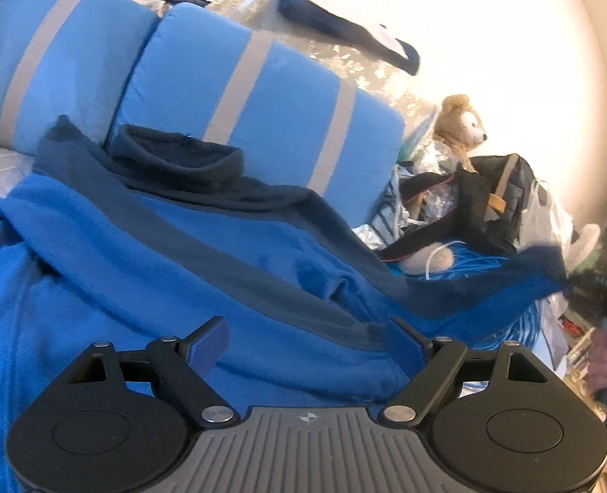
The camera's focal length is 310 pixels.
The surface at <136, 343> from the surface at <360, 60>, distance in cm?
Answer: Approximately 71.1 centimeters.
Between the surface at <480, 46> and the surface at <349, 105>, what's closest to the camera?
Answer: The surface at <349, 105>.
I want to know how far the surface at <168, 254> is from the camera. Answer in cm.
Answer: Approximately 32.5 centimeters.
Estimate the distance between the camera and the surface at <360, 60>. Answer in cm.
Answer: Approximately 62.0 centimeters.
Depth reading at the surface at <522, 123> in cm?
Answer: Approximately 95.6 centimeters.
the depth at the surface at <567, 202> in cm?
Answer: Approximately 128.9 centimeters.
